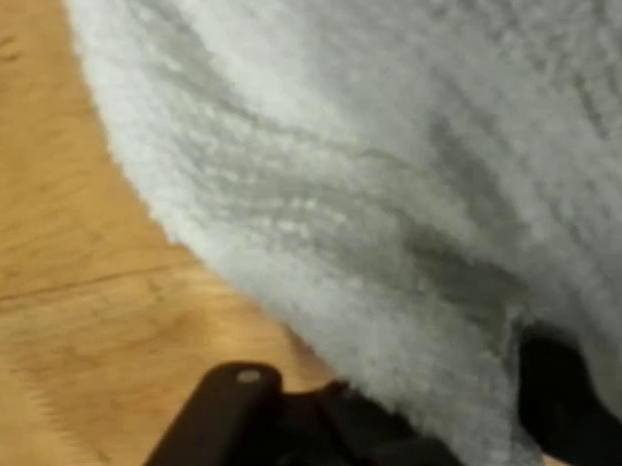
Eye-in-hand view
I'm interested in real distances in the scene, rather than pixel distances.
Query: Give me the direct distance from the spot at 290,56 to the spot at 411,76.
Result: About 2.0 centimetres apart.
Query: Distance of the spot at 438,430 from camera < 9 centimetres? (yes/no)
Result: No
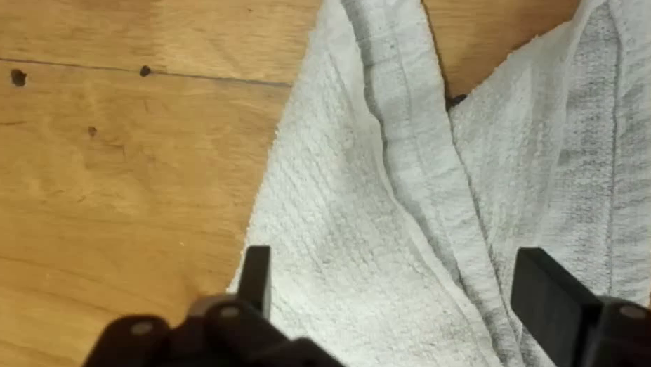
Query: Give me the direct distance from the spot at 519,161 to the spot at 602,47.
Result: About 4.8 centimetres apart.
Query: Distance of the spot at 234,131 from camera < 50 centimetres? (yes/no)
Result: Yes
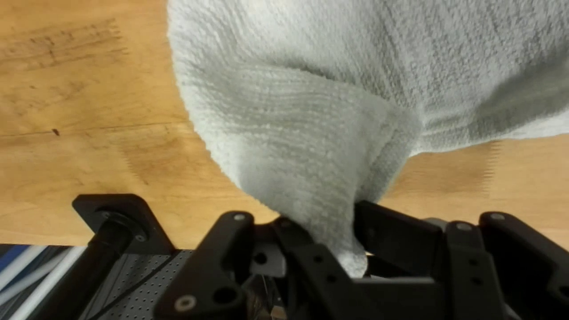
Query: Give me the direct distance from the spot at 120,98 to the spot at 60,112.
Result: About 5.5 centimetres apart.
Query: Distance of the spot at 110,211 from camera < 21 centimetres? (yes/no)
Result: No
